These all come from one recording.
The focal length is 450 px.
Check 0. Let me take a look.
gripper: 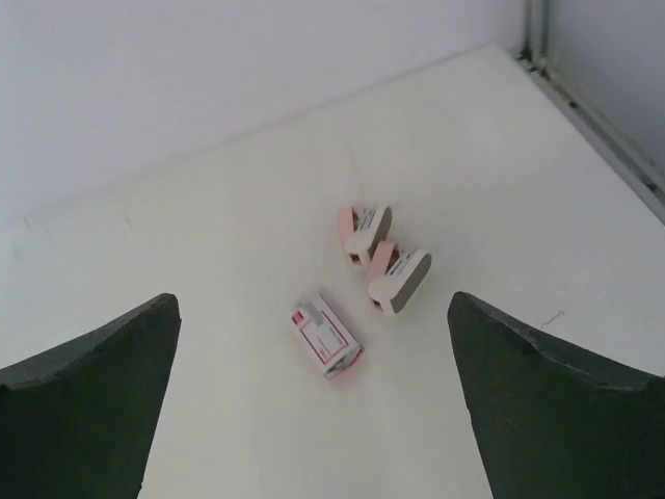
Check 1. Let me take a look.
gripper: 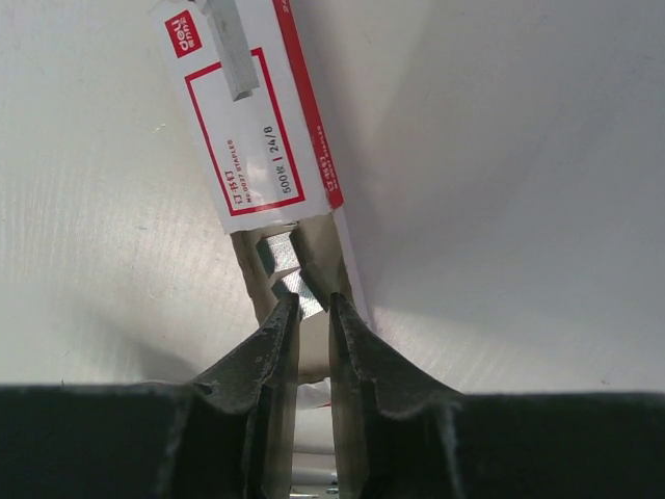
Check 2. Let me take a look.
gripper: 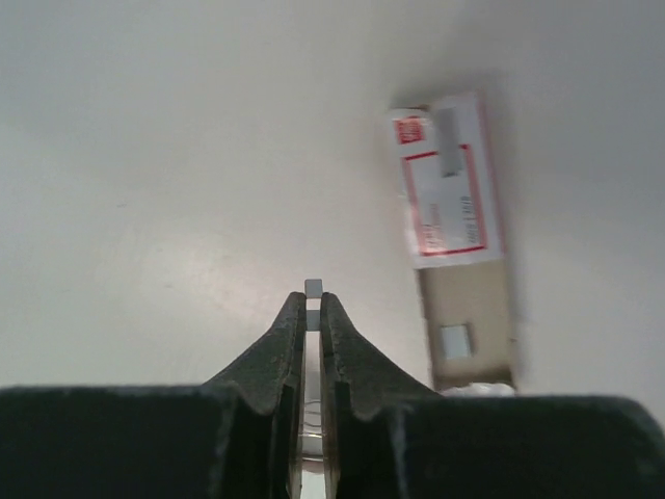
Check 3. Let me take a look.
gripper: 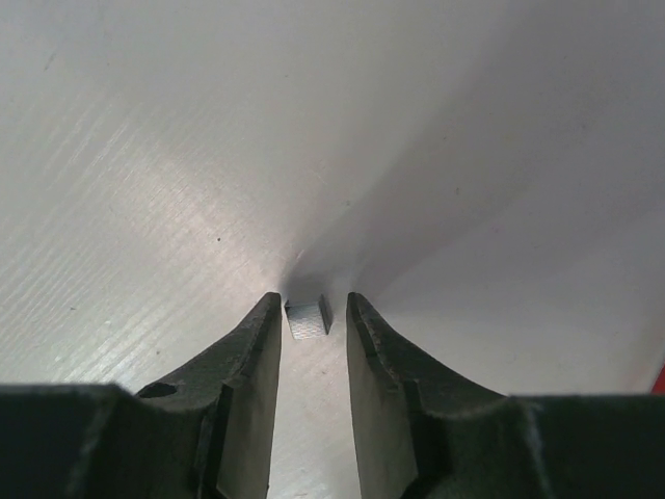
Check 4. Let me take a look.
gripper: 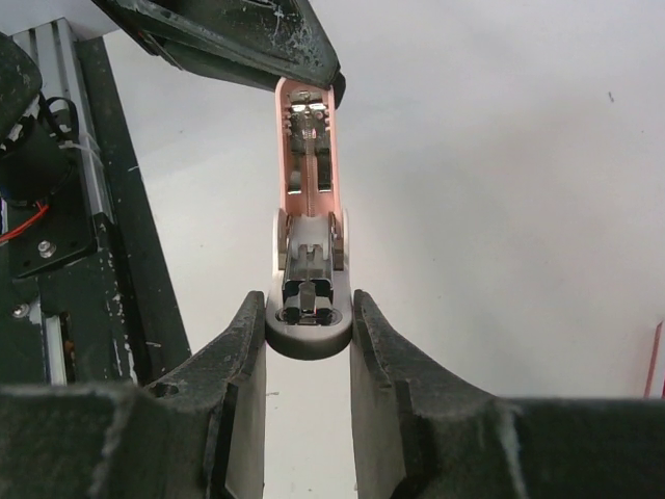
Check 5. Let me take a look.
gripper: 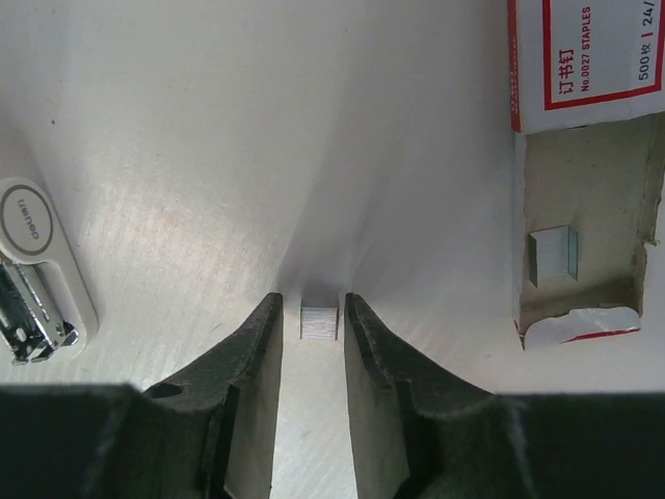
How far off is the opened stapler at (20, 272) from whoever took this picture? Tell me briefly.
Depth: 5.2 in.
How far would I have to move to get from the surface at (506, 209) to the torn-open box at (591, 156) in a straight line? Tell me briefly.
I'd say 1.1 in.
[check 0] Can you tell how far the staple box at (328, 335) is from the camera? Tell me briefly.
About 14.8 in.
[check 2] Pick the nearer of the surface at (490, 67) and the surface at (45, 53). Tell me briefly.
Going with the surface at (490, 67).
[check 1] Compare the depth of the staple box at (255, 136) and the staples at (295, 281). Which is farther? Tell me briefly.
The staples is further.
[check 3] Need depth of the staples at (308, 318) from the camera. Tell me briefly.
5.9 in, roughly.
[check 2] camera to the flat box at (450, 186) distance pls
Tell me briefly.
Close to 7.0 in.
